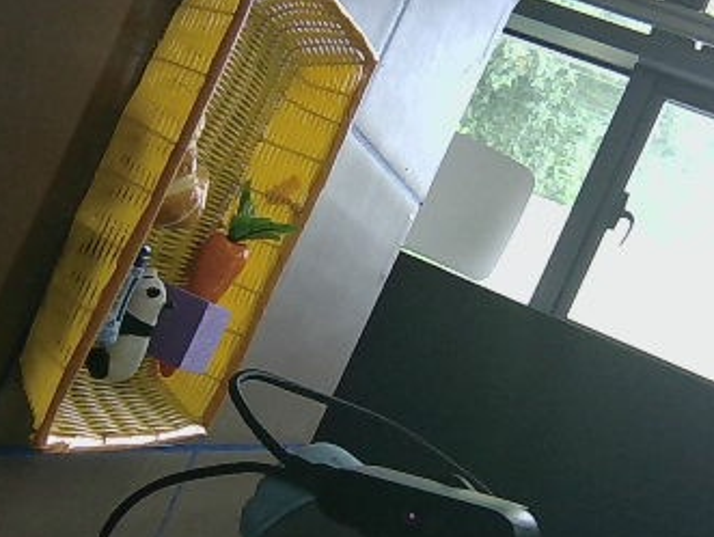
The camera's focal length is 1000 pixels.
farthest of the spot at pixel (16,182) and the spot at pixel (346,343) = the spot at pixel (346,343)
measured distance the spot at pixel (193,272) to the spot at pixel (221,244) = 4 cm
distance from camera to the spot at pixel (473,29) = 142 cm
